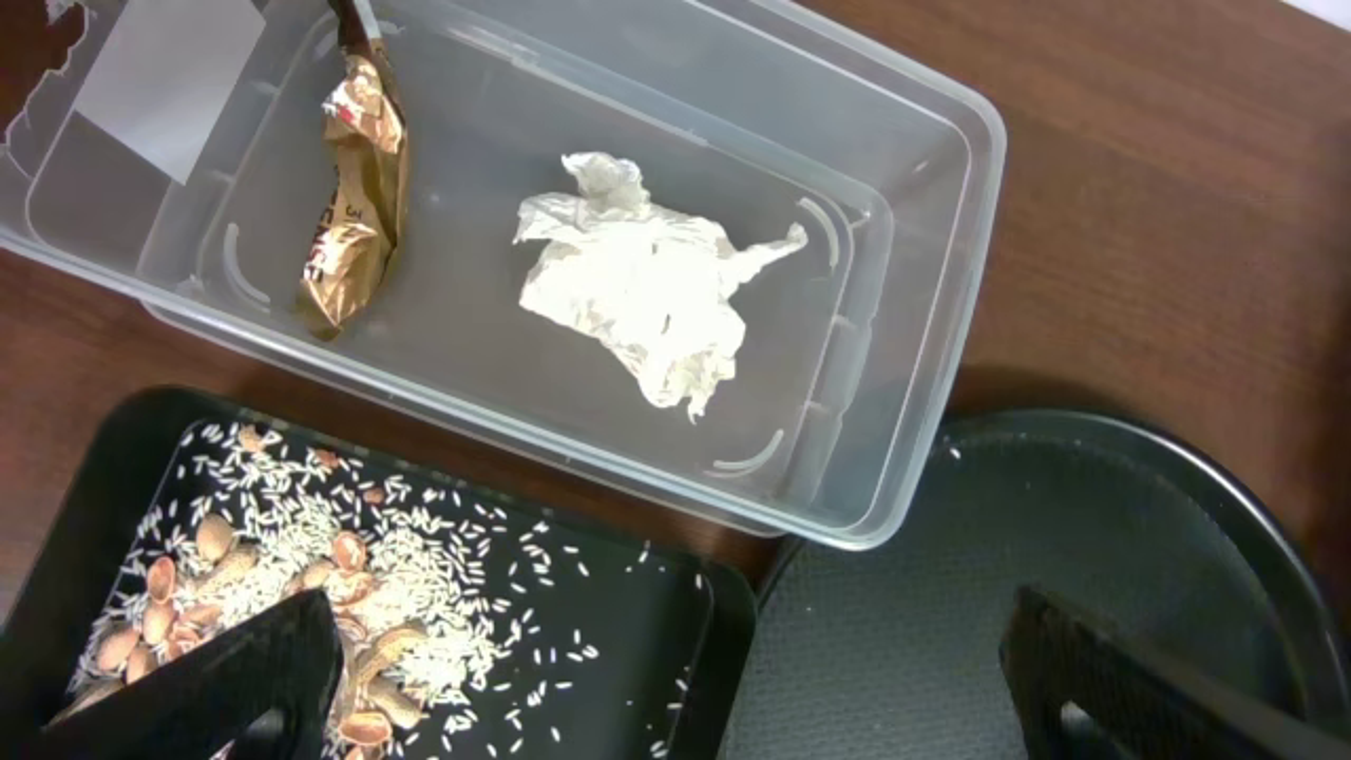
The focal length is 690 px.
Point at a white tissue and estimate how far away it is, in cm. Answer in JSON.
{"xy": [636, 277], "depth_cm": 29.7}
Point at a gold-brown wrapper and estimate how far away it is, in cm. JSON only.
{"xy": [353, 250], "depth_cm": 28.9}
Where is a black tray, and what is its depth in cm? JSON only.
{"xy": [663, 609], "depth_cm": 32.7}
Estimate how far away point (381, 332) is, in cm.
31.8
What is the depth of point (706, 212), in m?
0.35
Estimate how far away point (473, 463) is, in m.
0.32
